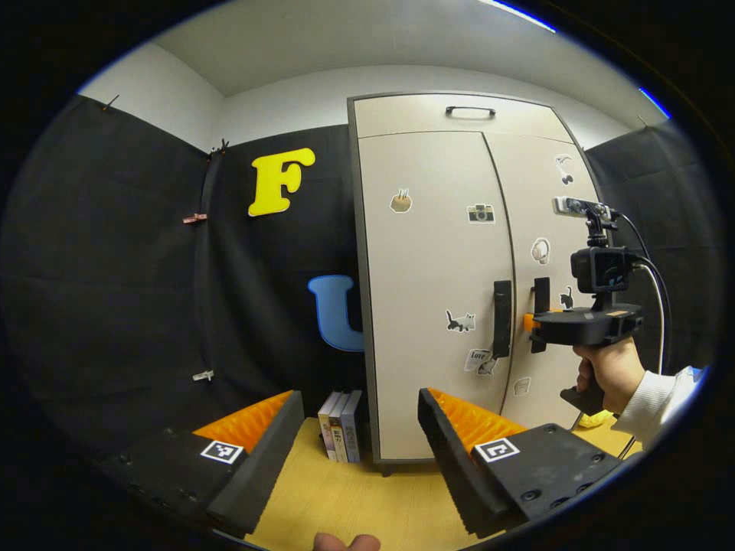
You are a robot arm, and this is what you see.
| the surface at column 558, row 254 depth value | 37.1 centimetres. |
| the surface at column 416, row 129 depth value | 42.2 centimetres. |
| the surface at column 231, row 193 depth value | 89.7 centimetres. |
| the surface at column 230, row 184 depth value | 89.8 centimetres. |
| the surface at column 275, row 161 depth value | 90.1 centimetres. |
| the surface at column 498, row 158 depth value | 39.5 centimetres. |
